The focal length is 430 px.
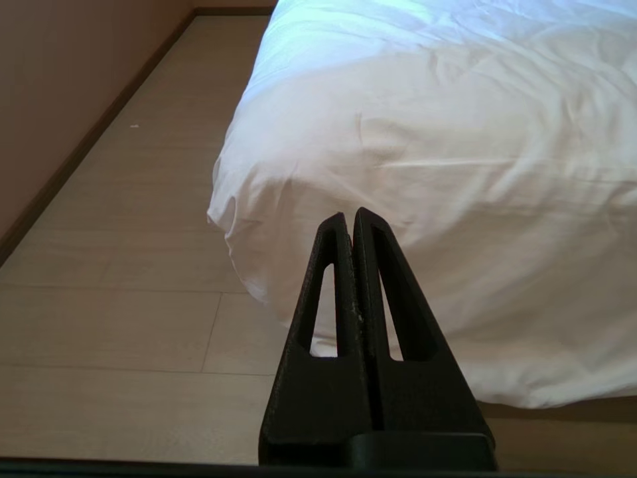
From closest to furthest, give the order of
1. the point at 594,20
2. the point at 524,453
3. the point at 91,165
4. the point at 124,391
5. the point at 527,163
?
the point at 527,163 < the point at 594,20 < the point at 524,453 < the point at 124,391 < the point at 91,165

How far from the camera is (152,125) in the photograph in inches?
59.35

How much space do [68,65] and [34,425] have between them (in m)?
1.11

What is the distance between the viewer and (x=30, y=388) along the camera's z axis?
0.83 m

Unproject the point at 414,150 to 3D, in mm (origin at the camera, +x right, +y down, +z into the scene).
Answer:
(83, -77, 375)

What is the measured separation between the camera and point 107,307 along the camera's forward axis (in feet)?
3.16

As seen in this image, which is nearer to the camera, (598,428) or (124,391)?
(598,428)

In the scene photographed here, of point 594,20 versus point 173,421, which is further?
point 173,421

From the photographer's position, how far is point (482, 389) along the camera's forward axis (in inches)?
18.81

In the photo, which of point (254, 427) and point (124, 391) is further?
point (124, 391)

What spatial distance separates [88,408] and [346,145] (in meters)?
0.75

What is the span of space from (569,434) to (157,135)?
55.11 inches

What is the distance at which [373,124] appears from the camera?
1.255 feet

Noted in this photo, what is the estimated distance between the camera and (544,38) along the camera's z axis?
0.49 meters

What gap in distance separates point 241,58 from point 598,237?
5.901ft

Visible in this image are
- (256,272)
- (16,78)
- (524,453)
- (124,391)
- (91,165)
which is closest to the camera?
(256,272)

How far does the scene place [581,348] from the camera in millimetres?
467

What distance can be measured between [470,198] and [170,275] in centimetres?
81.9

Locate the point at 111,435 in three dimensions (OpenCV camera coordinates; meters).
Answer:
(-0.376, 0.356, 0.762)

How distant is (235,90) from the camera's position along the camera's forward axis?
1.68 meters

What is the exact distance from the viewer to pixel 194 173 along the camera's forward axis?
1.29 m

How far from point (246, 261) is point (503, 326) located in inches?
10.80

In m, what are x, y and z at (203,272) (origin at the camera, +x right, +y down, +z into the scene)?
(-0.275, 0.080, 1.021)
